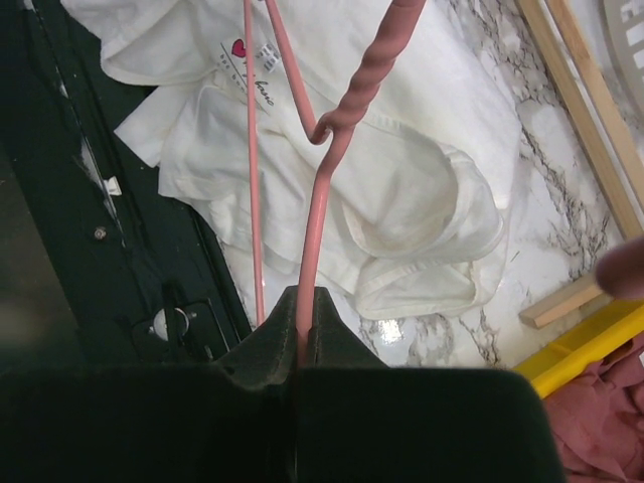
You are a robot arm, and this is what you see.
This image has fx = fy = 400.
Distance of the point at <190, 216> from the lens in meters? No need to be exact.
0.35 m
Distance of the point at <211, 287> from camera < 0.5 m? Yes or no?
Yes
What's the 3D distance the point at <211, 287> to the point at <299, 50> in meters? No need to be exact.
0.21 m
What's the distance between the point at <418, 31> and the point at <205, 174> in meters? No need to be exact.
0.19 m
